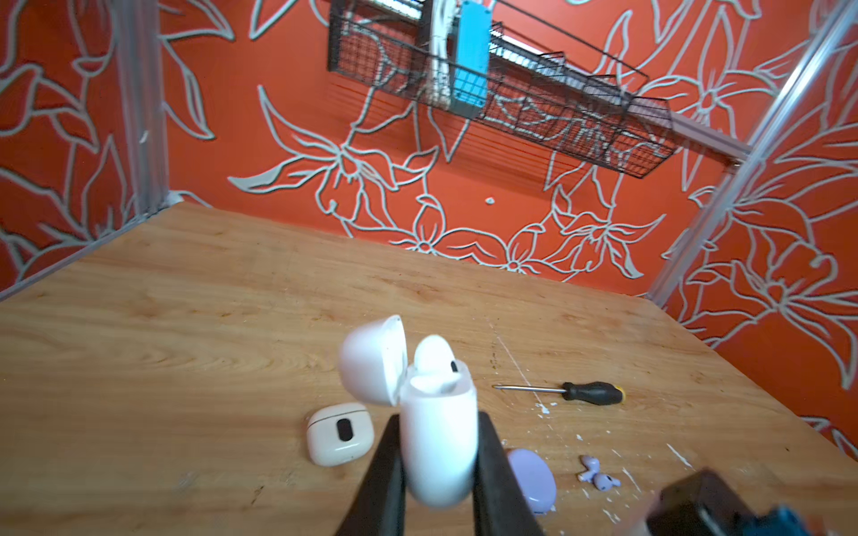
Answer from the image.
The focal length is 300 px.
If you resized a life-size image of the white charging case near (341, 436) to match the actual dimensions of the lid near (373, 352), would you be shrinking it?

yes

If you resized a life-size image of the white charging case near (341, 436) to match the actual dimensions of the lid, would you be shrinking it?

yes

